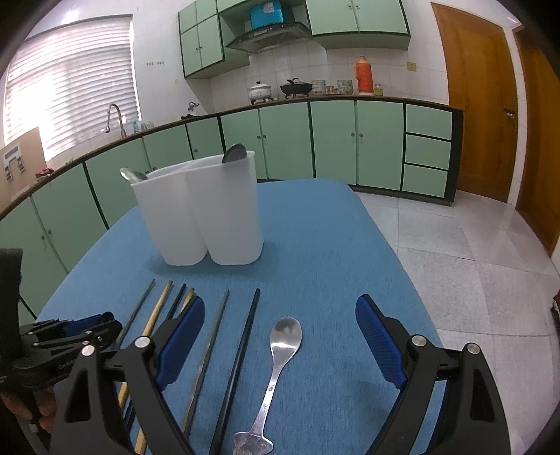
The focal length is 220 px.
Which is closer to where the photo was taken from, the metal spoon near x=280, y=360 or the white two-compartment holder near x=199, y=217?
Options: the white two-compartment holder | the metal spoon
-> the metal spoon
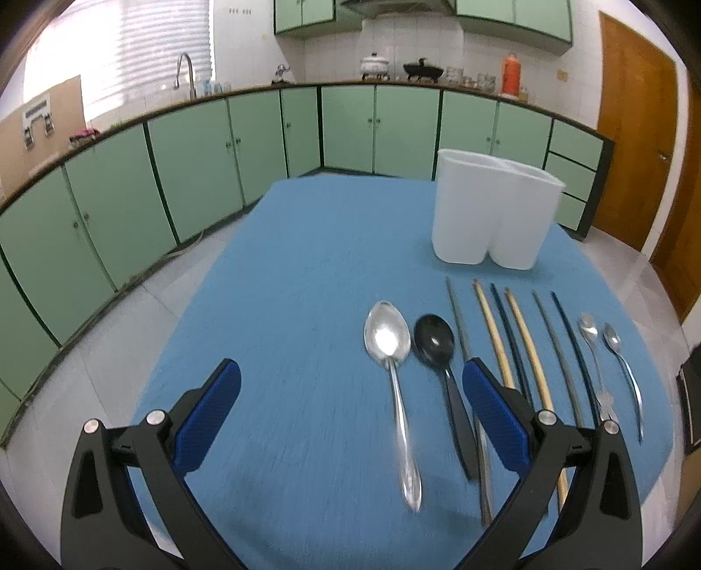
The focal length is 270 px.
Which is closer to where the photo was taken from, the black spoon near x=438, y=347 or the white two-compartment holder near x=491, y=211?
Options: the black spoon | the white two-compartment holder
-> the black spoon
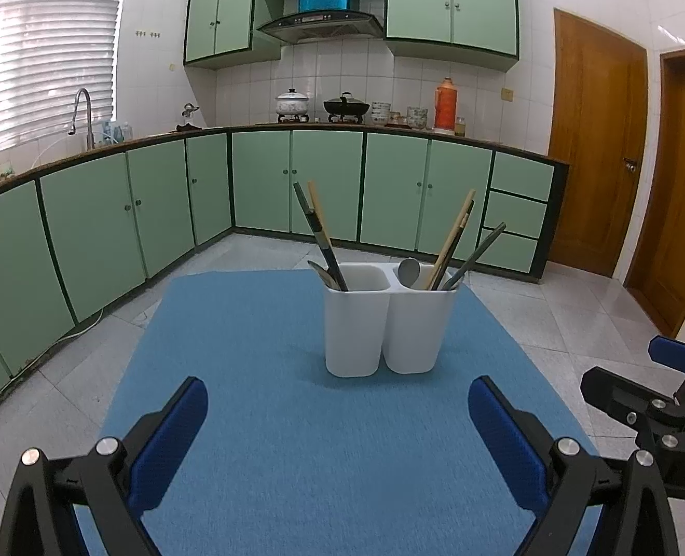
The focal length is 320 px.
Which is closer to where the photo was taken from, the grey spoon near x=408, y=272 or the surface at x=366, y=467?
Options: the surface at x=366, y=467 | the grey spoon near x=408, y=272
-> the surface at x=366, y=467
